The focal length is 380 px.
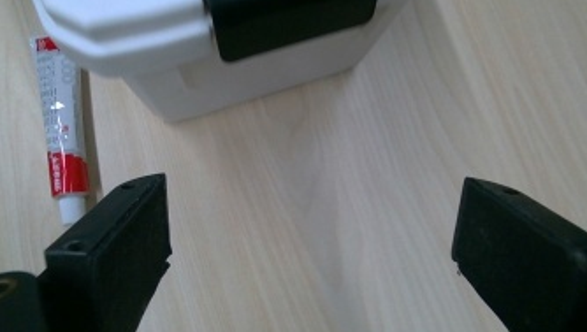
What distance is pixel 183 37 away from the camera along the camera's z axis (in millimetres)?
130

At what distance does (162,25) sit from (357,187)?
0.613ft

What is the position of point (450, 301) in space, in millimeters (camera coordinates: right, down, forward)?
(110, 96, 274)

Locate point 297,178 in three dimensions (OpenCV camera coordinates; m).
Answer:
(0.003, 0.009, 0.272)

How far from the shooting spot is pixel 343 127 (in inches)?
11.15

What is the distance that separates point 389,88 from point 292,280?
0.16 m

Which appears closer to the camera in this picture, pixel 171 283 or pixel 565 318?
pixel 565 318

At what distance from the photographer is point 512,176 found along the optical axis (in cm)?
29.7

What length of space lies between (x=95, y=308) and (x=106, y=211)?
2.0cm

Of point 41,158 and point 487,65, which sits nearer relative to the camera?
point 41,158

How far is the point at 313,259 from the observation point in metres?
0.26

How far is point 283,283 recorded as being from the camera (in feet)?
0.85

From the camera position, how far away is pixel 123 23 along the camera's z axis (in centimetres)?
12.0

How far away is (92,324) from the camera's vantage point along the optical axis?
6.4cm

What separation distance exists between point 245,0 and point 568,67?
1.012 ft

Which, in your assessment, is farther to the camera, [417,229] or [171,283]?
[417,229]

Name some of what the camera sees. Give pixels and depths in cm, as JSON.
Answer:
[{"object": "tube", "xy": [60, 122], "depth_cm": 23.7}]

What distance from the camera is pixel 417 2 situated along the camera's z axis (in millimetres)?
310
